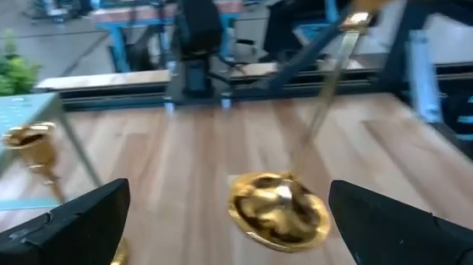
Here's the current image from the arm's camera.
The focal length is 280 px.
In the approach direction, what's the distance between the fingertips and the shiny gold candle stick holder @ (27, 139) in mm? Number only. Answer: 85
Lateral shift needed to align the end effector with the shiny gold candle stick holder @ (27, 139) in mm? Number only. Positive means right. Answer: -136
